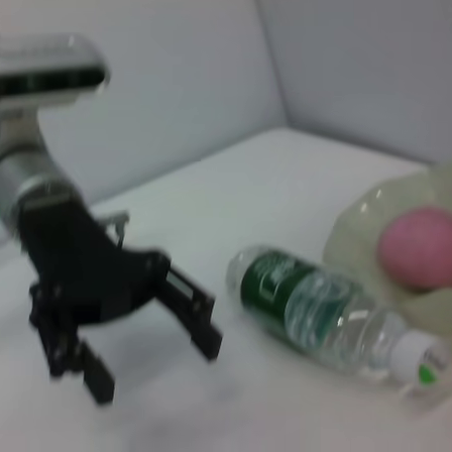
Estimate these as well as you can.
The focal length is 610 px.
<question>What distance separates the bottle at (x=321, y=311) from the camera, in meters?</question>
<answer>about 0.404 meters</answer>
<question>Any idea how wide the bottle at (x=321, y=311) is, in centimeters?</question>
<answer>about 5.8 centimeters</answer>
